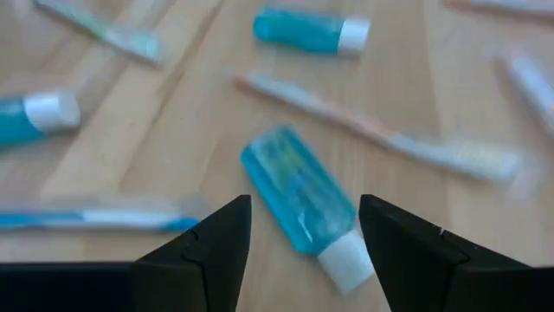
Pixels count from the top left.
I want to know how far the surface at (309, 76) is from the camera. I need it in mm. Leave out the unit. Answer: 214
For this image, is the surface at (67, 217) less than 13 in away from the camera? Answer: yes
